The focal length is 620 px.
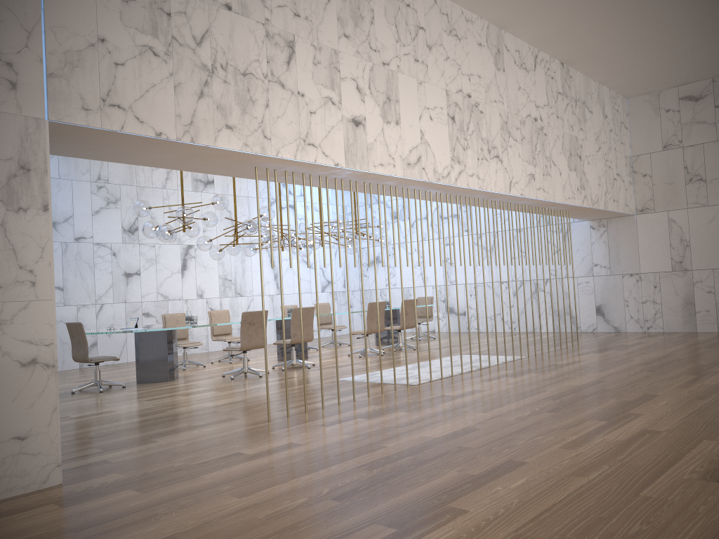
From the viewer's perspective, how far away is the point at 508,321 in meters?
15.3

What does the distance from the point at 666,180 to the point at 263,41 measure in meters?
10.1

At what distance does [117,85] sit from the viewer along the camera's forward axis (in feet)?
15.5

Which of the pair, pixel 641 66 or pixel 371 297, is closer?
pixel 641 66

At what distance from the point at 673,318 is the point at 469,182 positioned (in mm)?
6990

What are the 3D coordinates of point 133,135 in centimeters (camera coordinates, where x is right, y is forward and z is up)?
(-176, 485, 104)

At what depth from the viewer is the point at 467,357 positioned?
33.7 ft

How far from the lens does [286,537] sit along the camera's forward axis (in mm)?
3060

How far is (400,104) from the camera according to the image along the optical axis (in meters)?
7.34

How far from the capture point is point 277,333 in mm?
11551

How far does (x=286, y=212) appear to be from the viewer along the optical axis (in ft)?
54.4

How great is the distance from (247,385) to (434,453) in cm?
456

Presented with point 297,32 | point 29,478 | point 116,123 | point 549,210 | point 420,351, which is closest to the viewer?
point 29,478

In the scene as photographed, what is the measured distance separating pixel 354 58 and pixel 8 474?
5055 mm

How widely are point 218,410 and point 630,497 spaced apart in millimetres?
4517

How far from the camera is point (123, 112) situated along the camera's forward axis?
15.5 feet

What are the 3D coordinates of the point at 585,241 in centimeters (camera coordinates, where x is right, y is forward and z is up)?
(508, 1396, 62)

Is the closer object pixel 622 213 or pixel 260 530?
pixel 260 530

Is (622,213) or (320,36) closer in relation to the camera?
(320,36)

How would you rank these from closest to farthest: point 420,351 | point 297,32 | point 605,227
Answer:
point 297,32 < point 420,351 < point 605,227

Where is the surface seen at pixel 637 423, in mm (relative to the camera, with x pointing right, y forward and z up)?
(2238, 5018, -1242)

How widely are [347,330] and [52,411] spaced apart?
45.8 feet

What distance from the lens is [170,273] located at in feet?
45.6
